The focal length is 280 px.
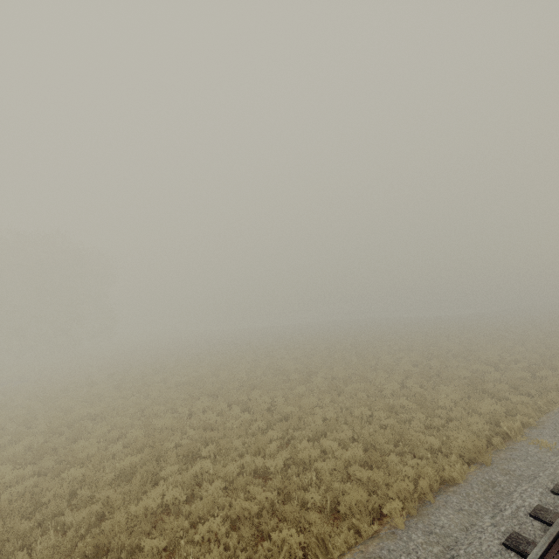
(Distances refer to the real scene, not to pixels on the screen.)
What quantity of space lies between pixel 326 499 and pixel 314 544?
129 cm

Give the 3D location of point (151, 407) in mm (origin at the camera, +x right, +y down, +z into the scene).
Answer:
(-6499, 6499, 14195)

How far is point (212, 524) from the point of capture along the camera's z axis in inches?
227

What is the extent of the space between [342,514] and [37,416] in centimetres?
1718

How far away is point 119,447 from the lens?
10.1 meters

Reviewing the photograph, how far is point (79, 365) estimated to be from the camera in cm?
2872

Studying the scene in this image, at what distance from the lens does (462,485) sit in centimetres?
649

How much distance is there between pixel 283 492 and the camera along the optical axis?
7004 mm

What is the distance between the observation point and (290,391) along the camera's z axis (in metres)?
15.2

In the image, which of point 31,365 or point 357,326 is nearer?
point 31,365

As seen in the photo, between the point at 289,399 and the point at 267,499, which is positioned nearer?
the point at 267,499

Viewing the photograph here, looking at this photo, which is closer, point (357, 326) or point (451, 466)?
point (451, 466)

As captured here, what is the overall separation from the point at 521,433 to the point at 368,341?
70.0 ft

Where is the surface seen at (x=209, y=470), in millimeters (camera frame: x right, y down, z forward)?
(-2060, 5591, 8188)

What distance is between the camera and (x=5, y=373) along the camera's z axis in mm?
27781

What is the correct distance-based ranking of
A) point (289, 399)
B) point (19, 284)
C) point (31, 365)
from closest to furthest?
point (289, 399)
point (31, 365)
point (19, 284)

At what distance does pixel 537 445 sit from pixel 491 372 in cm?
900

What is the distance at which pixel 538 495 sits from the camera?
5.72 m

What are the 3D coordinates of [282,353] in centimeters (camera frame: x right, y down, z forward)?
(30, 720, 2725)

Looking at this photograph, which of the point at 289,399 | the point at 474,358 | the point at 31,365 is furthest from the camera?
the point at 31,365
